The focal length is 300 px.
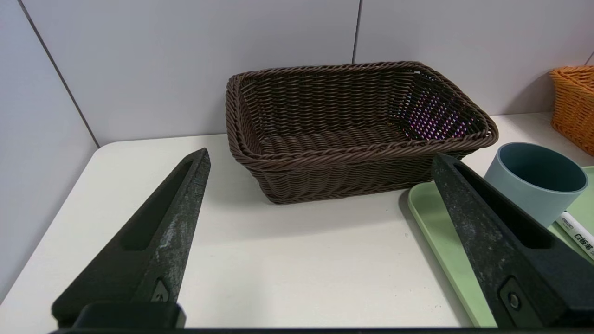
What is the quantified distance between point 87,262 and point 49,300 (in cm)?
4.3

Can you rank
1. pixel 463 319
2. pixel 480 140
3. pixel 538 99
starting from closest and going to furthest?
pixel 463 319 → pixel 480 140 → pixel 538 99

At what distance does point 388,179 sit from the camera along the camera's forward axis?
36.5 cm

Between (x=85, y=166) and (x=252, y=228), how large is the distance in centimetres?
28.3

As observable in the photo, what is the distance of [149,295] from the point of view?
69 millimetres

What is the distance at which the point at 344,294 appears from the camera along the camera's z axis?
28.7 centimetres

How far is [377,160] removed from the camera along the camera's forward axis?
1.005ft

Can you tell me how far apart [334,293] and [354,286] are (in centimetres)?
2.1

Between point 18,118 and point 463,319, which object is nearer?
point 463,319

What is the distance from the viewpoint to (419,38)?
0.427m

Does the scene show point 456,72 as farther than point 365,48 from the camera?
Yes

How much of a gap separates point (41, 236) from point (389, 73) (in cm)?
49.5

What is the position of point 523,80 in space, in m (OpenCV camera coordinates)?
(0.382, -0.148, 0.499)

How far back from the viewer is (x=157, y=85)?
420mm

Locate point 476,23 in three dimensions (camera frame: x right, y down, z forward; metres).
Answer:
(0.258, -0.208, 0.422)

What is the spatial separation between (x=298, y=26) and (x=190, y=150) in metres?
0.238

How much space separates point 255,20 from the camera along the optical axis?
14.99 inches

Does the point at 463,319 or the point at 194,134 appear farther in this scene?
the point at 194,134

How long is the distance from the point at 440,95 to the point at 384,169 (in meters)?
0.153

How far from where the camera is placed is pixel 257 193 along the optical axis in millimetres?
389

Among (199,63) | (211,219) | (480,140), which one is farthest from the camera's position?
(199,63)

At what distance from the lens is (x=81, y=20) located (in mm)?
354

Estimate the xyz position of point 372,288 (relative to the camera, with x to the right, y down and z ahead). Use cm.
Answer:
(7.4, 11.7, 29.1)
